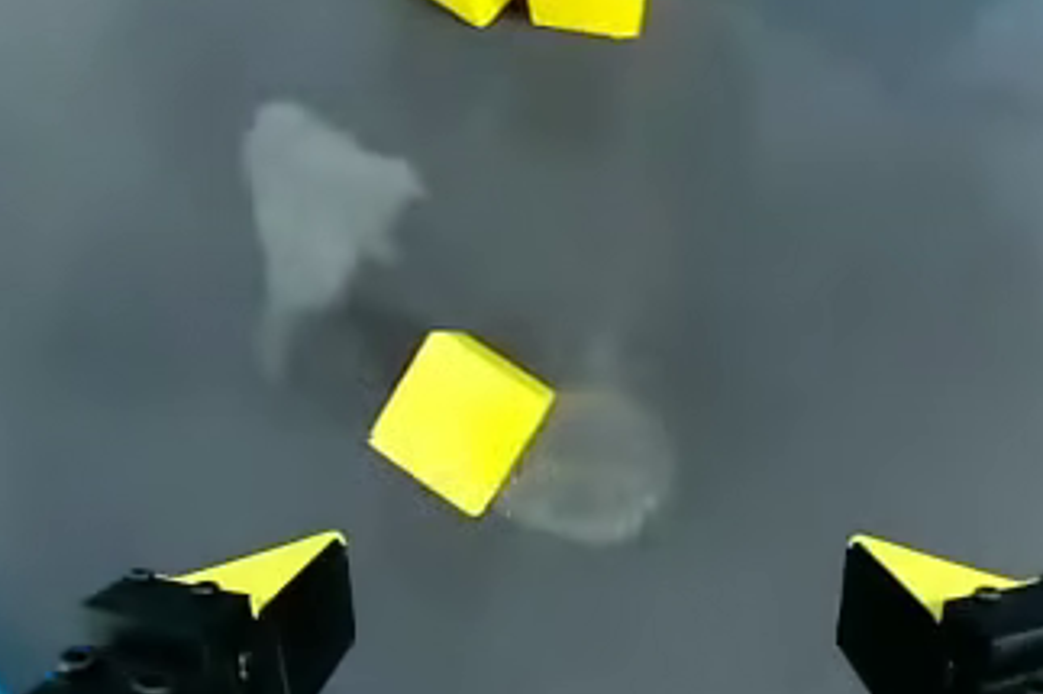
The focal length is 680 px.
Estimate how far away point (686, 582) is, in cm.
17.1
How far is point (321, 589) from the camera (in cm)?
10.3
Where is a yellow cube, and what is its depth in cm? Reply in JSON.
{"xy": [466, 411], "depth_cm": 14.5}
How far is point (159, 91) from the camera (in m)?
0.18
